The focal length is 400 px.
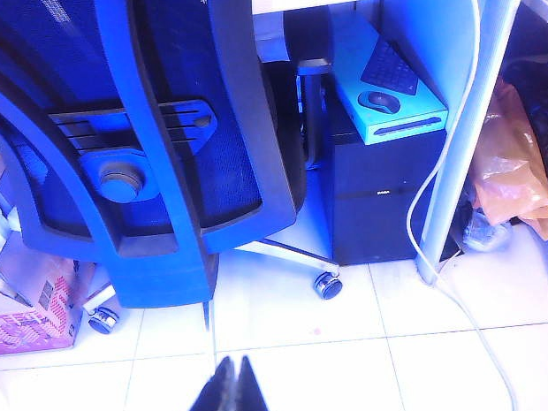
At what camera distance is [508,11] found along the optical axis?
0.563 metres

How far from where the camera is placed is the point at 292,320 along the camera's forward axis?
3.364 feet

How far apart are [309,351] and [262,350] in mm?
116

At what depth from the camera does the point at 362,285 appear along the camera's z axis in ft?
3.502

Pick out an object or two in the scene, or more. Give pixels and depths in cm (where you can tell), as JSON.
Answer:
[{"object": "keyboard box", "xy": [349, 71]}, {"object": "black computer case", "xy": [385, 196], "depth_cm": 91.6}, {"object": "black chair", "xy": [166, 125]}, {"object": "white cable", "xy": [437, 168]}]

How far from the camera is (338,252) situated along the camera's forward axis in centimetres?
107.2

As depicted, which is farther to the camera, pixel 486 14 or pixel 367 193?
pixel 367 193

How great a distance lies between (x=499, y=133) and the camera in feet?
3.046

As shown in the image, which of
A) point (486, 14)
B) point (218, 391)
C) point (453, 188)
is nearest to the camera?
point (218, 391)

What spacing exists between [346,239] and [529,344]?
0.471m

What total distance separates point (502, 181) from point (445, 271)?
11.49 inches

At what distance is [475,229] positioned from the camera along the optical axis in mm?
1009

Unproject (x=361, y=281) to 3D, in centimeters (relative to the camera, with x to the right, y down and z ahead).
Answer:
(23.3, 20.4, 107.7)

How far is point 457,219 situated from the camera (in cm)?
103.8

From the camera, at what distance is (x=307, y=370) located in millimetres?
937

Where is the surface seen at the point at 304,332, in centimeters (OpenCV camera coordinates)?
(7.6, 31.6, 99.9)

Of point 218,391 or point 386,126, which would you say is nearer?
point 218,391

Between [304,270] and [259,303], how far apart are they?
155 millimetres
